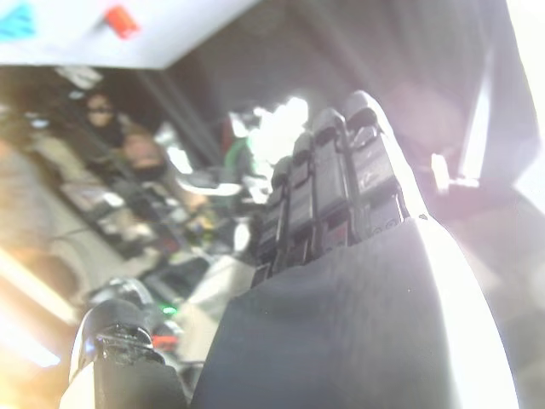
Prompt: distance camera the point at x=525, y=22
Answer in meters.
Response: About 0.410 meters.

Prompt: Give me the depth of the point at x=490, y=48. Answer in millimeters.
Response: About 575 millimeters.

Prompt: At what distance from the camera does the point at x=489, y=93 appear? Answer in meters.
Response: About 0.599 meters.

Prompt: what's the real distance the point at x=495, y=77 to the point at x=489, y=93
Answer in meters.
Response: About 0.034 meters.

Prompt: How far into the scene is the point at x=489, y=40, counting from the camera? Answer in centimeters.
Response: About 56.5 centimeters.

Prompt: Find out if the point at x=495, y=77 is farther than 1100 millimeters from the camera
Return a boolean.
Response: False

